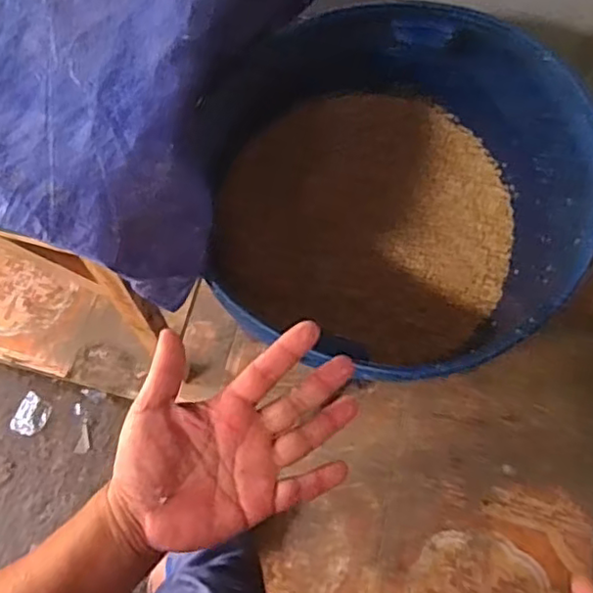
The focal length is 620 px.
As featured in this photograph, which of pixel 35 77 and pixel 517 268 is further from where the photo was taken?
pixel 517 268

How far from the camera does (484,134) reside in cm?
124.2

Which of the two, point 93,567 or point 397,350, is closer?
point 93,567

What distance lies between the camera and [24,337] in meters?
1.429

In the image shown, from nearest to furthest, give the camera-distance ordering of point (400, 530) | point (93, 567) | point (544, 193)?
1. point (93, 567)
2. point (544, 193)
3. point (400, 530)

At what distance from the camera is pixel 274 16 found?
94.5 centimetres

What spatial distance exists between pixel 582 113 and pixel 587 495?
88.8 cm

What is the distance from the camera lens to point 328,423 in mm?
428

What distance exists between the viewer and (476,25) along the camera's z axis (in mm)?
915

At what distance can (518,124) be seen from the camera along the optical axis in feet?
3.687

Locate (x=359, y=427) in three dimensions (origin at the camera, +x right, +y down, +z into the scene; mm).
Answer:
(134, 290, 1437)

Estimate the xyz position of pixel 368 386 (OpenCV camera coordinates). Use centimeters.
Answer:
(15.6, 19.9, 144.8)

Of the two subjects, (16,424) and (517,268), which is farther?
(16,424)

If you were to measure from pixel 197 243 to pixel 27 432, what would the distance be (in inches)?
33.96

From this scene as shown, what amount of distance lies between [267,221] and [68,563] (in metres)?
0.855

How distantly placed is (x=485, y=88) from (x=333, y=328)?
52.8 centimetres

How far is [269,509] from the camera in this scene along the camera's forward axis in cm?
41.1

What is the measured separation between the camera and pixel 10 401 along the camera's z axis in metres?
1.406

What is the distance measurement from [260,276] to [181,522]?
82.9 cm

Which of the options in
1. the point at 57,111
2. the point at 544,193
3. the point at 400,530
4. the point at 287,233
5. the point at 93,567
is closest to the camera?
the point at 93,567

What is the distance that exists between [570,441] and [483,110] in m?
0.751

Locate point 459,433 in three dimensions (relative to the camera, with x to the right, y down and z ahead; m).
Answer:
(0.348, 0.296, 1.430)

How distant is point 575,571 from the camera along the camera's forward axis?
1334 mm
